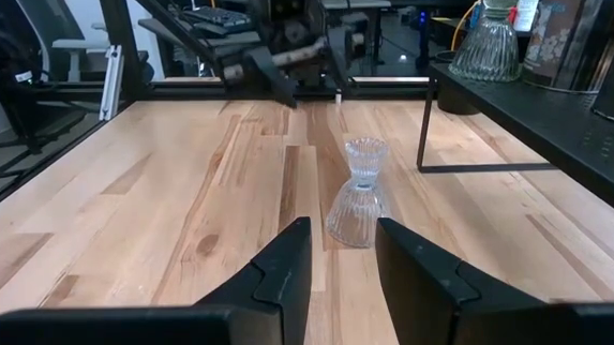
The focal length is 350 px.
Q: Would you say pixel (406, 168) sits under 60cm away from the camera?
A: Yes.
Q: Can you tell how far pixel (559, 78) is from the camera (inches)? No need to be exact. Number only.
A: 12
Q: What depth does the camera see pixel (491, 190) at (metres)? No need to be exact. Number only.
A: 0.42
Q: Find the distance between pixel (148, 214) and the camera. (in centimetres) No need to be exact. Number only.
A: 38
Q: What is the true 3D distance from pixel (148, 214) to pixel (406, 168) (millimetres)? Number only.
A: 325
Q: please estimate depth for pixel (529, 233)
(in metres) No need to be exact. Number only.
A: 0.35
